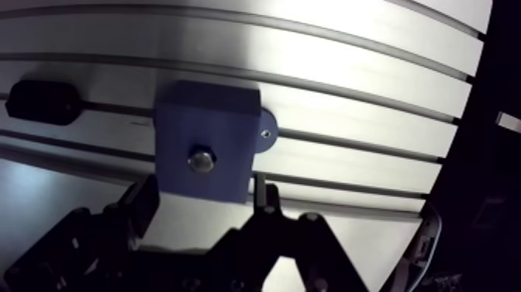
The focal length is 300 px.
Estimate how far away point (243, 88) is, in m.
0.26
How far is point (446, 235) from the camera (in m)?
1.63
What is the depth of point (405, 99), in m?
0.27
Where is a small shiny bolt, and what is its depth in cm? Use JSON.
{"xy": [201, 162], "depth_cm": 20.9}
